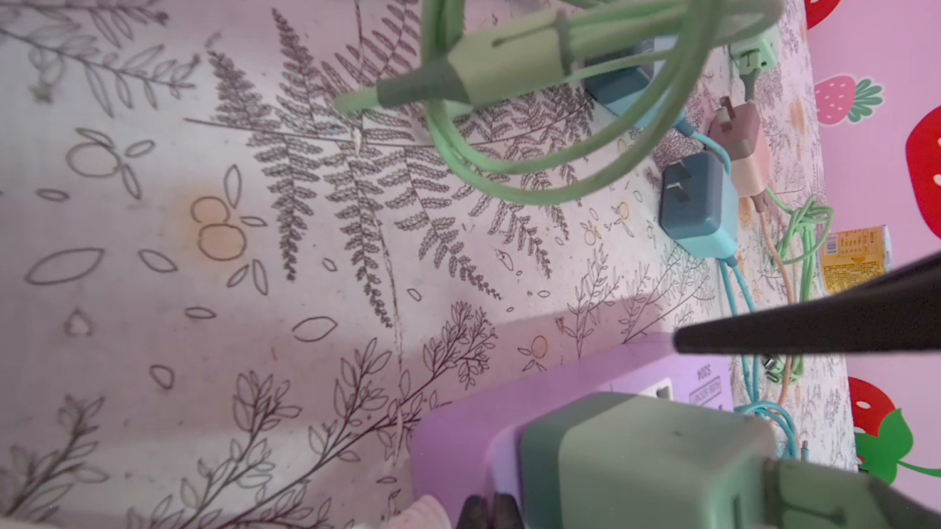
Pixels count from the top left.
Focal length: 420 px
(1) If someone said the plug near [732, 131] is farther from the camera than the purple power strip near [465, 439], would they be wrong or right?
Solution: Right
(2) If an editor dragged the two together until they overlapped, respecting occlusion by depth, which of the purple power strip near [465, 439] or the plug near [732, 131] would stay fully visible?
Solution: The purple power strip
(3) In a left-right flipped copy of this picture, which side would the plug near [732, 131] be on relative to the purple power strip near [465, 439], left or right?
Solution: Left
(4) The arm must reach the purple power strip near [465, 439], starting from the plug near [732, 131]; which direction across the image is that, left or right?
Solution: Left
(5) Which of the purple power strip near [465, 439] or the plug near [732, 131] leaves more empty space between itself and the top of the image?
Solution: The purple power strip
